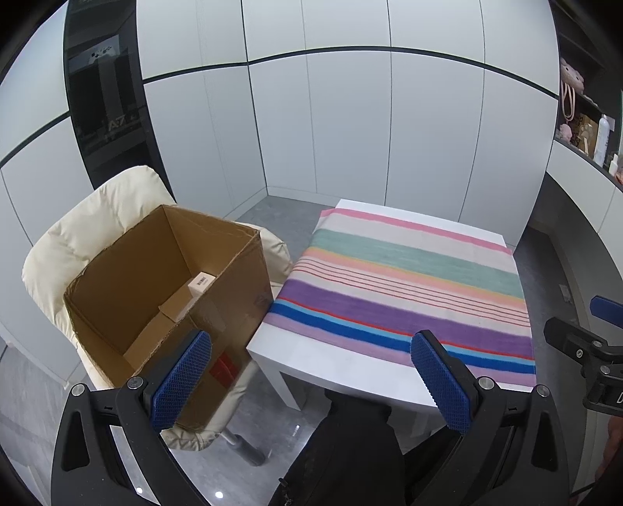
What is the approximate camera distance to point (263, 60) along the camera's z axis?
1.050 metres

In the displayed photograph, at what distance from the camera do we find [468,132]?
0.850m

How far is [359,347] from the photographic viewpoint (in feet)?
1.215

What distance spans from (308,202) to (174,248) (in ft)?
4.120

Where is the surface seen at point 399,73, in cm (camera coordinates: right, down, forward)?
(43.6, -92.3, 82.8)

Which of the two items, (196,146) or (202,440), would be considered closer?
(202,440)

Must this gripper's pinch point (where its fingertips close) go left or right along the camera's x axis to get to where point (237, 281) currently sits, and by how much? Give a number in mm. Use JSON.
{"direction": "left", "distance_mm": 98}

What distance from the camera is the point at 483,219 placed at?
1091mm

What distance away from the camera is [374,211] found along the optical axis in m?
0.666

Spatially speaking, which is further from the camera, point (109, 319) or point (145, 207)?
point (145, 207)

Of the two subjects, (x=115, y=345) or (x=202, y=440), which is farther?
(x=115, y=345)

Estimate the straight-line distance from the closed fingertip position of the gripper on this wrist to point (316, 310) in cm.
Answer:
30.8

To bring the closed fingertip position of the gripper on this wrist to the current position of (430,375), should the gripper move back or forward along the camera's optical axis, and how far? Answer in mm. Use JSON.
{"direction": "back", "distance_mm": 50}

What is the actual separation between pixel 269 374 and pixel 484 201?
4.321 ft

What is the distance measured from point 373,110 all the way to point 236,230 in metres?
1.092

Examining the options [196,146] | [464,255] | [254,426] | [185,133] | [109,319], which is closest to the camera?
[109,319]

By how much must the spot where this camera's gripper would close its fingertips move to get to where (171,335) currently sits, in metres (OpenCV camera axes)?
(-0.148, 0.043, 0.087)

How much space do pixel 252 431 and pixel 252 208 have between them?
141.0 centimetres

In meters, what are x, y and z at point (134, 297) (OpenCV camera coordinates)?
(-0.376, 0.075, 0.409)

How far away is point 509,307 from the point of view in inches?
14.94

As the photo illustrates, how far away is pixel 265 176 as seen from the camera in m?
1.681

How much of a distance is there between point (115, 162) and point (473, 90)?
9.861 ft

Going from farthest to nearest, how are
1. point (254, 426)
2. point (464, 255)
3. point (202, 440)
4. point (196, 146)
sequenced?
point (196, 146) > point (254, 426) > point (464, 255) > point (202, 440)

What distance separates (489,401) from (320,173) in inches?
60.28

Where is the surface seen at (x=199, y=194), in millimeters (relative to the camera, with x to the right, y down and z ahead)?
(-625, -389, 1217)

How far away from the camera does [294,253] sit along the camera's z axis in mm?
1257

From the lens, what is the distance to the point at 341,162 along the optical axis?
4.379ft
